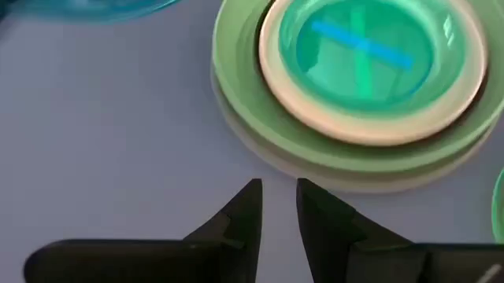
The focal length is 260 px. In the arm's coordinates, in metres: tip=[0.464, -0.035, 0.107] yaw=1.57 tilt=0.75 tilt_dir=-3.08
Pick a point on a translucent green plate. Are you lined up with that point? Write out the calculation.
Translucent green plate: at (336, 154)
Going straight down, the gripper lands at: (274, 217)
Error right in the image ≈ 0.047 m
Error up in the image ≈ 0.041 m
Image right, in the arm's axes = (cos(yaw), sin(yaw)) = (cos(1.57), sin(1.57)) = (0.001, 1.000)
Image up, in the arm's axes = (-sin(yaw), cos(yaw)) = (-1.000, 0.001)
Move = error right · image right + error up · image up = 0.047 · (0.001, 1.000) + 0.041 · (-1.000, 0.001) = (-0.041, 0.047) m
New position = tip + move = (0.464, -0.035) + (-0.041, 0.047) = (0.423, 0.012) m
Distance to move = √((-0.041)² + 0.047²) = 0.062 m
Lined up (within 0.02 m)? 0.062 ≥ 0.02, so no
